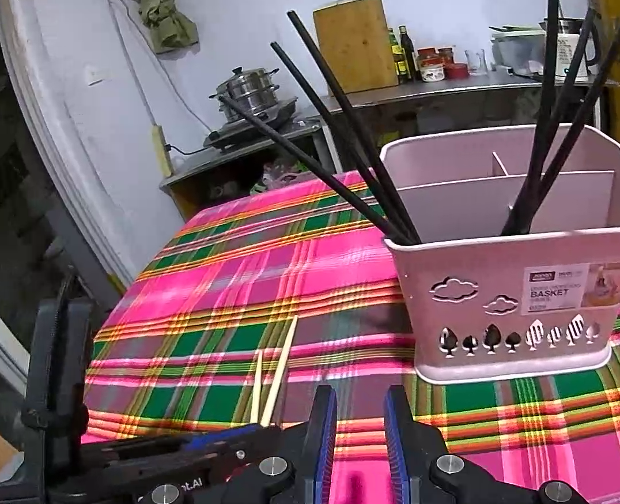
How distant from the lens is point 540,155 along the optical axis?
0.418ft

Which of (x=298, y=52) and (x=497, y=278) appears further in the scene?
(x=298, y=52)

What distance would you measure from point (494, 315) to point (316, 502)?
15.8cm

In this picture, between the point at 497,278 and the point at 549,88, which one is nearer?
the point at 549,88

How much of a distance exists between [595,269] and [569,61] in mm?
1193

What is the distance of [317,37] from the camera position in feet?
4.665

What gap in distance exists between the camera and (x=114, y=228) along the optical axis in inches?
49.70

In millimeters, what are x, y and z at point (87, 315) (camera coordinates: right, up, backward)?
(-102, -24, -137)

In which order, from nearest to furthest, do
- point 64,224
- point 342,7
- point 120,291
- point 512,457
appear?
1. point 512,457
2. point 342,7
3. point 120,291
4. point 64,224

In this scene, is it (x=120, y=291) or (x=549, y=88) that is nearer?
(x=549, y=88)

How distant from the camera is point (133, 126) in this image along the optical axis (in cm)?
130.1

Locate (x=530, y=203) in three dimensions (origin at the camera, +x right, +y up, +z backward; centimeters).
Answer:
(10.1, 2.6, -14.2)

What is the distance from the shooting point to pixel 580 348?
0.175m

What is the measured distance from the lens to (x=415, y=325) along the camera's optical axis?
0.209 metres

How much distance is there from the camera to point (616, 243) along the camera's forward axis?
130mm

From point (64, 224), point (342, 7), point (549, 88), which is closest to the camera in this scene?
point (549, 88)

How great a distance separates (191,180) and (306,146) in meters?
0.586

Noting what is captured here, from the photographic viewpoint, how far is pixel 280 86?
1.594 meters

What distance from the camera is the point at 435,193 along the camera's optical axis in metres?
0.198

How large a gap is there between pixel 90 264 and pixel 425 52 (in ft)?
6.642

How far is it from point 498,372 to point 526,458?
0.064m

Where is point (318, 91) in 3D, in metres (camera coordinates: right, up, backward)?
(0.019, 0.775, -1.585)

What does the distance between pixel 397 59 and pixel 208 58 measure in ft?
3.017
